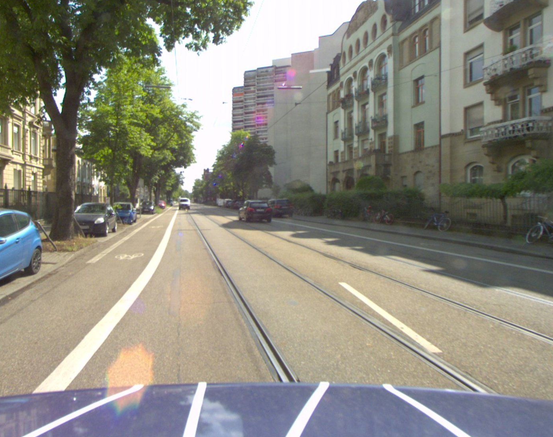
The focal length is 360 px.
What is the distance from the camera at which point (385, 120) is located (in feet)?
113

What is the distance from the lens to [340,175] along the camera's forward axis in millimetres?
38551

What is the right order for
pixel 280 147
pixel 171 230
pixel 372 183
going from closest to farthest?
pixel 171 230, pixel 372 183, pixel 280 147

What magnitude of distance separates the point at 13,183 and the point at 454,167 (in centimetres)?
3281

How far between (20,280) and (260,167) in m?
52.6

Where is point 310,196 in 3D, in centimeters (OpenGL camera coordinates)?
(266, 205, -3440)

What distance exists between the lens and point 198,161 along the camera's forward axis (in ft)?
176

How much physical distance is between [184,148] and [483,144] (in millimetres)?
38542

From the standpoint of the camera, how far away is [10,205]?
1490 cm

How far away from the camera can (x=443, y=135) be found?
89.3 feet

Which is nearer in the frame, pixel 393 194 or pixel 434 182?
pixel 393 194

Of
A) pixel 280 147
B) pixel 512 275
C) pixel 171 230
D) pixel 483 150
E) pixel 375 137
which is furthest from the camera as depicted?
pixel 280 147

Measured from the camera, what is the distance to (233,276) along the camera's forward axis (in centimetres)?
777

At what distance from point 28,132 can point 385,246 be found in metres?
30.7

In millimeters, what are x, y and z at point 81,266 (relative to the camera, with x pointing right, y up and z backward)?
(-5202, -1303, -8784)

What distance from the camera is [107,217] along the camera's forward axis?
14.7 m

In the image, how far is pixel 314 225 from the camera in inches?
943

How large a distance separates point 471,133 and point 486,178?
3369 mm

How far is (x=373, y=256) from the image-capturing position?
1114 cm

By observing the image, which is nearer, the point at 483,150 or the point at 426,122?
the point at 483,150

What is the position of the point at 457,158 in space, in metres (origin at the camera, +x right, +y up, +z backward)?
(11.38, 4.04, -26.52)

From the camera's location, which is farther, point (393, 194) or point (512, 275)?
point (393, 194)

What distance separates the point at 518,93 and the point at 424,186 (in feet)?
30.1
